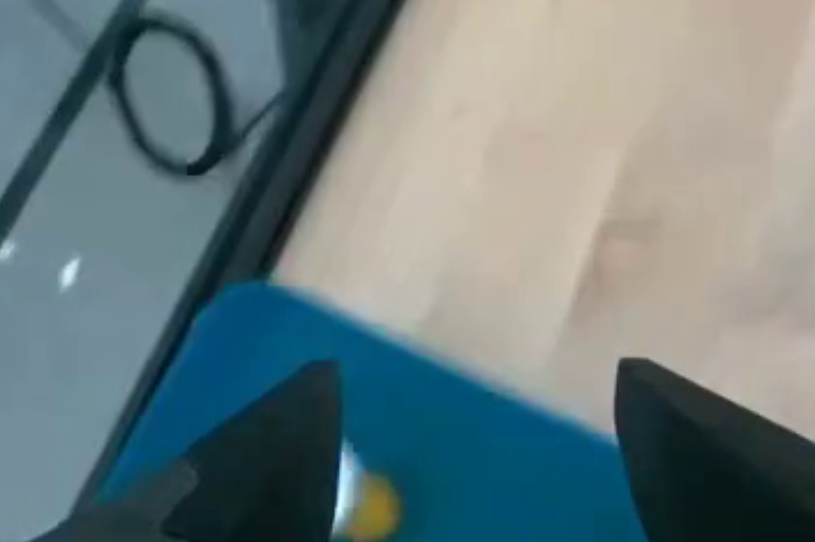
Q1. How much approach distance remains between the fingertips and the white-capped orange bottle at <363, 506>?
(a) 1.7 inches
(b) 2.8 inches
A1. (b) 2.8 inches

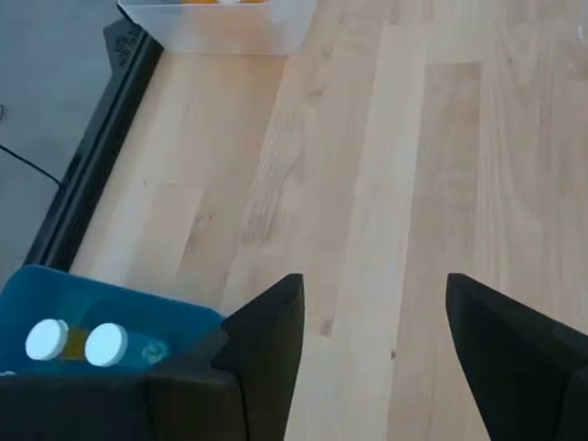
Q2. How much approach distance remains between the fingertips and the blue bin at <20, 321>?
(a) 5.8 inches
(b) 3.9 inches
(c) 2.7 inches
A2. (a) 5.8 inches

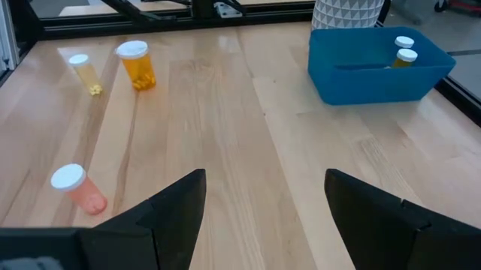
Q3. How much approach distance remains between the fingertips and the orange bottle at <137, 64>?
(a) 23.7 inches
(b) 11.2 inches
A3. (b) 11.2 inches

